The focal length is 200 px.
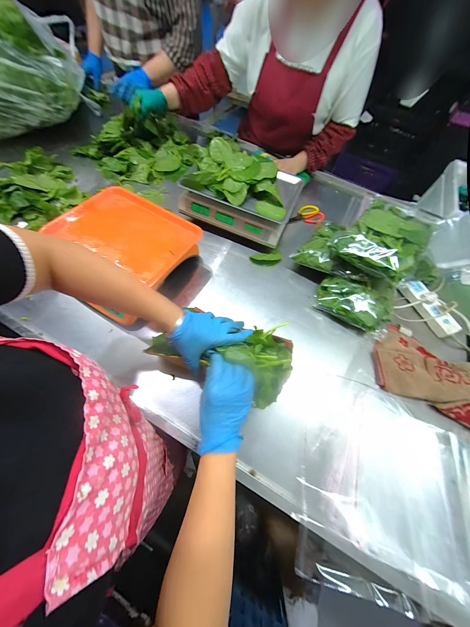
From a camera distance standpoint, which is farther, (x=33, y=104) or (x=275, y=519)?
(x=275, y=519)

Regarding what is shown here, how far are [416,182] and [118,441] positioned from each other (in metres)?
1.781

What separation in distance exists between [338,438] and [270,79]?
1046 millimetres

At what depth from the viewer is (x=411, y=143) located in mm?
1242

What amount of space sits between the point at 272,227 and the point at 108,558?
654 mm

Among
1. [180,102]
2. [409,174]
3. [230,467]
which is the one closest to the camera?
[230,467]

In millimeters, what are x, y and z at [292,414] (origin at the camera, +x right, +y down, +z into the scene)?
(128, 224, 447)

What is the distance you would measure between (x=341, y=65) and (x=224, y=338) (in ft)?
2.901

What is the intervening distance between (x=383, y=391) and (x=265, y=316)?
333 millimetres

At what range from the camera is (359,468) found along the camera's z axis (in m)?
0.408

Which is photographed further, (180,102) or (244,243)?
(180,102)

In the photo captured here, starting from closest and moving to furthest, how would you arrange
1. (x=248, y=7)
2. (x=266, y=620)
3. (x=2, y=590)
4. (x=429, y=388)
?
(x=2, y=590) < (x=429, y=388) < (x=248, y=7) < (x=266, y=620)

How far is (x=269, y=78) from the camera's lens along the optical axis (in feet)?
2.115

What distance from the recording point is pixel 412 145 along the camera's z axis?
1.242 metres

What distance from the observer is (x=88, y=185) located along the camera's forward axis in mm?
796

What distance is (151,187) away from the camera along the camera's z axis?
74.1cm

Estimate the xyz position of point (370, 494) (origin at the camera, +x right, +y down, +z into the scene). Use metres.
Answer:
(0.262, 0.350, 0.390)

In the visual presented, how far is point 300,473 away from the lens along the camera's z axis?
15.55 inches

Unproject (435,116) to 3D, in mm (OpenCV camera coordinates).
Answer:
(1093, -1075, 1095)

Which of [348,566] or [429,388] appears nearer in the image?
[348,566]

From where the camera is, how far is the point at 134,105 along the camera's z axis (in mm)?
701

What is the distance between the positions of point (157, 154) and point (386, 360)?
1.050 meters

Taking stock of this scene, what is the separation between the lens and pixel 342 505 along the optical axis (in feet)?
1.231
